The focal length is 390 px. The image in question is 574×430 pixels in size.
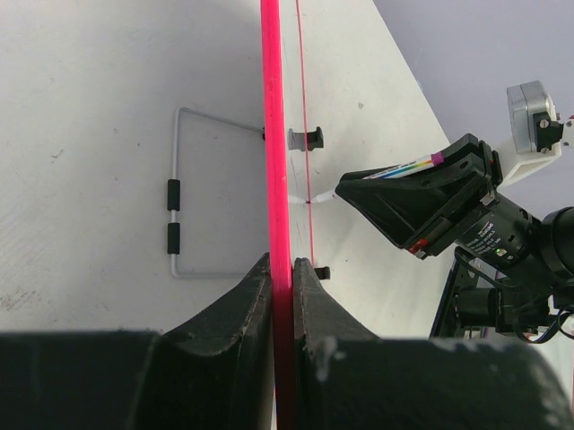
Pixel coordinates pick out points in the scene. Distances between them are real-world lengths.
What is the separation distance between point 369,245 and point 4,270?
38.9cm

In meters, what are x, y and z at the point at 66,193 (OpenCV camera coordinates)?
(-0.157, -0.015, 0.280)

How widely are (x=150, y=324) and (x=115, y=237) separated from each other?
2.86 inches

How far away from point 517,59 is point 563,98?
9.9 centimetres

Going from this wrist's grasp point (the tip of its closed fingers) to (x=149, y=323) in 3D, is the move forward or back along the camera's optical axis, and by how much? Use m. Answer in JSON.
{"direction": "forward", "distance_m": 0.155}

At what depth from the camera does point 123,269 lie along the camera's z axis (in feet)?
0.978

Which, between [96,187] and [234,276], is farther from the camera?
[234,276]

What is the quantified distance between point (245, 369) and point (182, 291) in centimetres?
27.6

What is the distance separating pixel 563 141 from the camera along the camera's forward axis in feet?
0.826

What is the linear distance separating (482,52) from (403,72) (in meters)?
0.129

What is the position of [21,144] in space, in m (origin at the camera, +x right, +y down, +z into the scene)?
(-0.179, -0.047, 0.267)

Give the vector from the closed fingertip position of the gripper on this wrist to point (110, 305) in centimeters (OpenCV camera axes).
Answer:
(-12.9, 4.8, 13.8)

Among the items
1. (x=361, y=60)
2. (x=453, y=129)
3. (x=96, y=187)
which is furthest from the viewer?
(x=453, y=129)

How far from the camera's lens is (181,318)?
32.2 centimetres

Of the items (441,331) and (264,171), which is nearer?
(264,171)

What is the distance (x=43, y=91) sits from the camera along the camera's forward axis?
280 mm

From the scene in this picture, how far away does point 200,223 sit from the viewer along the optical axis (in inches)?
13.66

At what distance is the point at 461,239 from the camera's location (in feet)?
1.045

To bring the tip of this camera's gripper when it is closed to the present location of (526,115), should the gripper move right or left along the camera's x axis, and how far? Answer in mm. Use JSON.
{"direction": "right", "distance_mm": 165}

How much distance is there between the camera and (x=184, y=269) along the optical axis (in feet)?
1.085

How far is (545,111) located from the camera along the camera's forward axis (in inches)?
10.11

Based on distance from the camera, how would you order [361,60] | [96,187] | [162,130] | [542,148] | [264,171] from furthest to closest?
[361,60] → [264,171] → [162,130] → [96,187] → [542,148]

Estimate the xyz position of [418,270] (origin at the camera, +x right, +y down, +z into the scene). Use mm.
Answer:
(199, 85, 579)

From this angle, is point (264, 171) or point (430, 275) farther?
point (430, 275)

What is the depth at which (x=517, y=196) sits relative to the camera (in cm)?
78.0

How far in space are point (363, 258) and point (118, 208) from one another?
0.999 ft

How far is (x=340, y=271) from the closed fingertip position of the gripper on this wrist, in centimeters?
32.4
